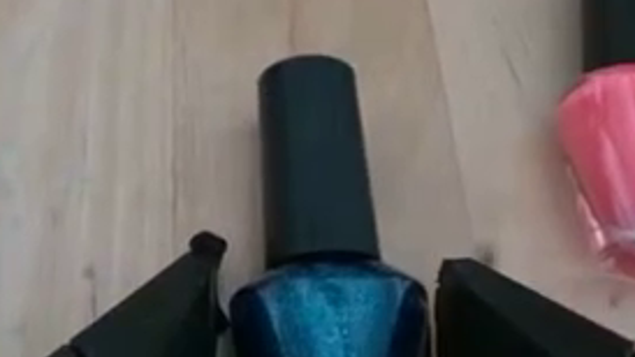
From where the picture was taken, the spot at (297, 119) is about 0.110 meters away.
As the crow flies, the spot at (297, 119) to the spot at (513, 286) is 0.038 meters.
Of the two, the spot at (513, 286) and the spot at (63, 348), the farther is the spot at (513, 286).
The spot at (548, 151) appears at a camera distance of 0.131 meters.
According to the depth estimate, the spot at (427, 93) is 0.134 meters from the camera.
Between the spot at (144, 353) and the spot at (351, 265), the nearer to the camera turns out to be the spot at (144, 353).
